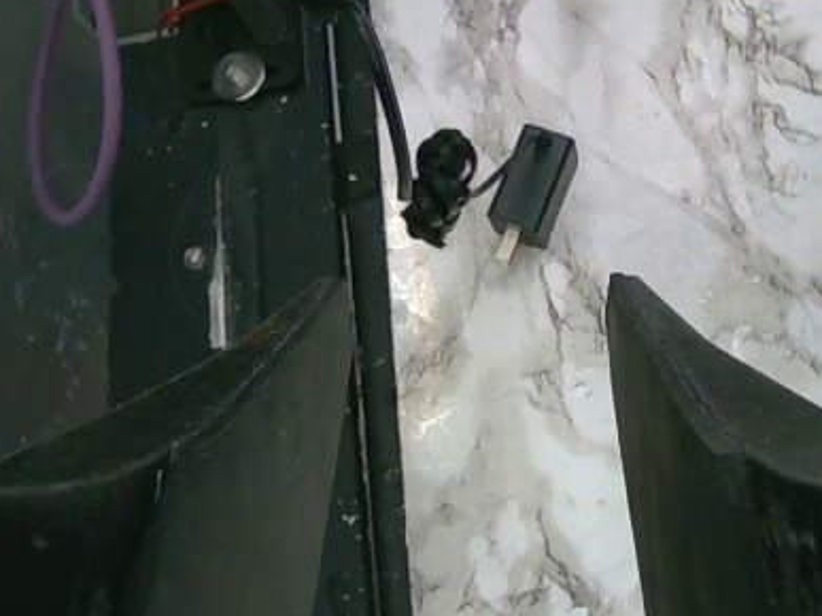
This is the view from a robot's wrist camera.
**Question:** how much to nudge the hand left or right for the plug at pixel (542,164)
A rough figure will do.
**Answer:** right 2 cm

